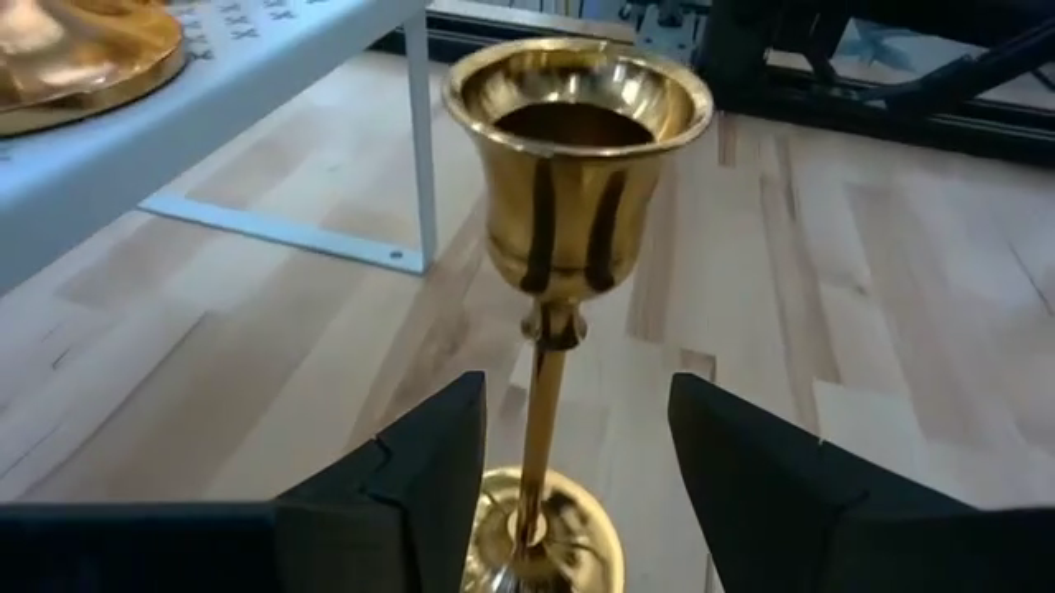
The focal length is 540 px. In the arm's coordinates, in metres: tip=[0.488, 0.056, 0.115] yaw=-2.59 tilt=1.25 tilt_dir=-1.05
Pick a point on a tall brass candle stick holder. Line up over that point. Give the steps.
Tall brass candle stick holder: pixel (577, 107)
Going straight down, the gripper lands at: (542, 576)
Gap right in the image ≈ -0.007 m (measured in the arm's xy plane; from this camera angle, the point appears right of the landing spot)
Gap up in the image ≈ 0.013 m
Image right, in the arm's axes = (cos(yaw), sin(yaw)) = (cos(-2.59), sin(-2.59)) = (-0.852, -0.524)
Image up, in the arm's axes = (-sin(yaw), cos(yaw)) = (0.524, -0.852)
Move = gap right × image right + gap up × image up = -0.007 × (-0.852, -0.524) + 0.013 × (0.524, -0.852) = (0.013, -0.007) m
Target = tip + move = (0.488, 0.056) + (0.013, -0.007) = (0.501, 0.049) m
Distance to move = √(0.013² + (-0.007)²) = 0.015 m
Already lined up (within 0.02 m)? 0.015 < 0.02, so yes
